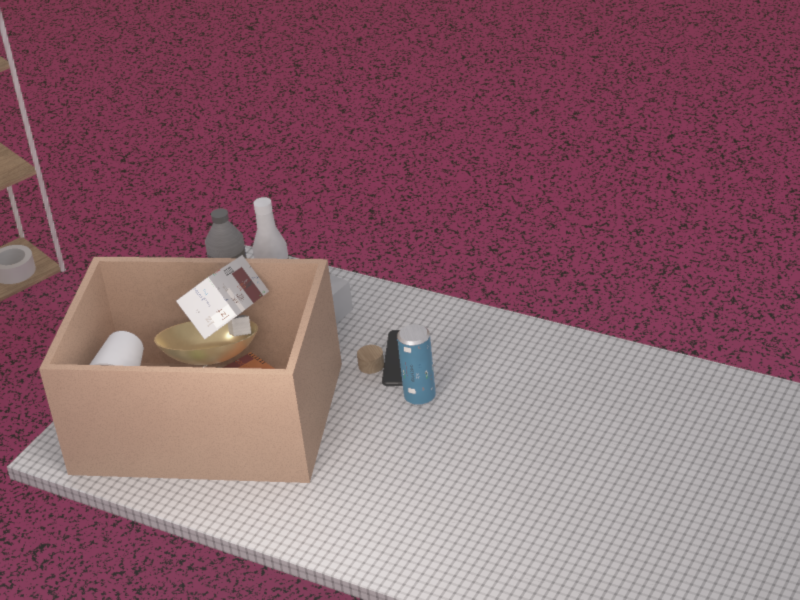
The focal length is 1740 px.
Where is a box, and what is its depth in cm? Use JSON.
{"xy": [222, 296], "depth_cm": 266.7}
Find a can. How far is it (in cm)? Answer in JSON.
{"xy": [416, 364], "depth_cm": 281.1}
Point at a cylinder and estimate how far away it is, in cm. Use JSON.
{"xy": [370, 359], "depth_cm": 293.2}
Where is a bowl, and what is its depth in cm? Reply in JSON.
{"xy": [200, 349], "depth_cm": 274.6}
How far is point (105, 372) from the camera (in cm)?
265.8
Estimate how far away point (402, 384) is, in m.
2.907
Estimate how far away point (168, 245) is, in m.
4.617
